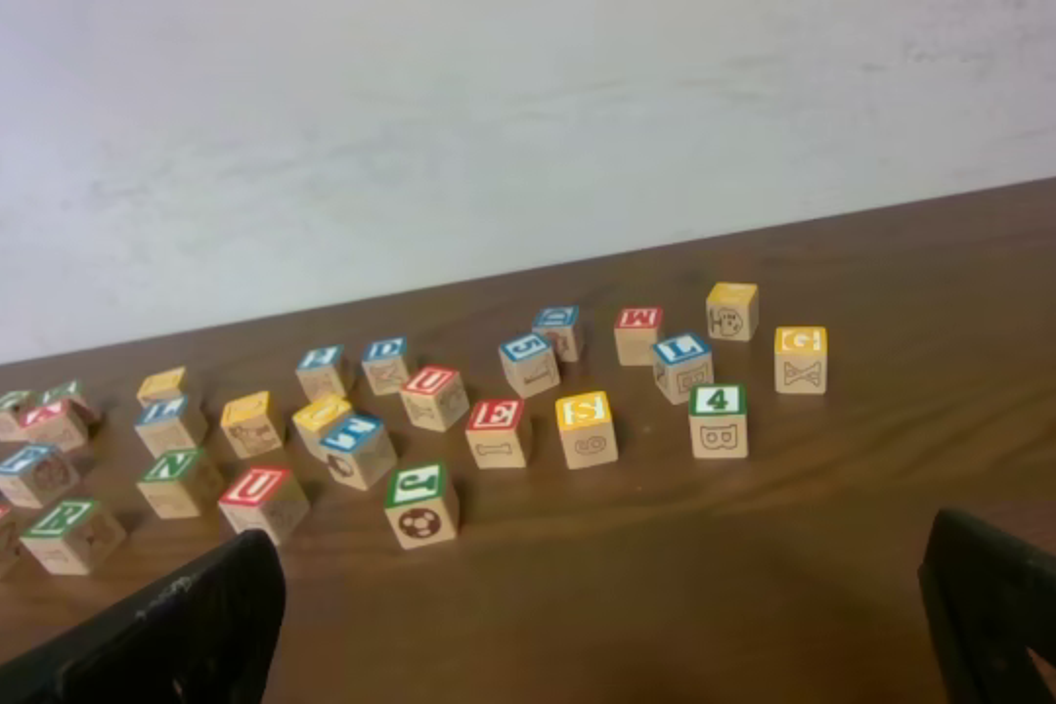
Prompt: How wide is the green-faced cube at (718, 399) from the gripper's point of view, in centimetres?
Response: about 2.9 cm

Prompt: how far the green-faced cube at (718, 399) from the green block at (419, 485)
In centimetres, please.
Response: about 16.6 cm

Prompt: Guess how far the green-faced cube at (718, 399) is from the lens. In centimetres, please.
Response: about 34.9 cm

Prompt: Find the depth of the green block at (419, 485). In centimetres, please.
Response: about 33.1 cm

